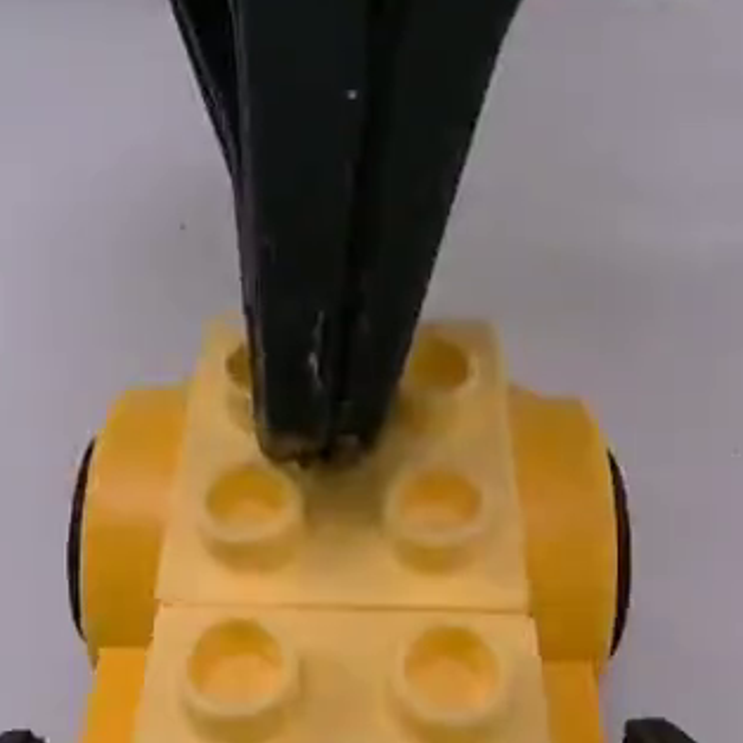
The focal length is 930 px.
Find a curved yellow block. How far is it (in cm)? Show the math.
Location: (136, 450)
Edge pixels: (105, 646), (145, 389)
Size in the image = sqrt((145 - 105)^2 + (646 - 389)^2) = 260 px
Real size ≈ 2.8 cm
Distance = focal length * real size / size in the image = 930 * 2.8 / 260 = 10.0 cm
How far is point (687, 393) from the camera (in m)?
0.150
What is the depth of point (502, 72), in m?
0.222
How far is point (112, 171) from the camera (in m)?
0.194
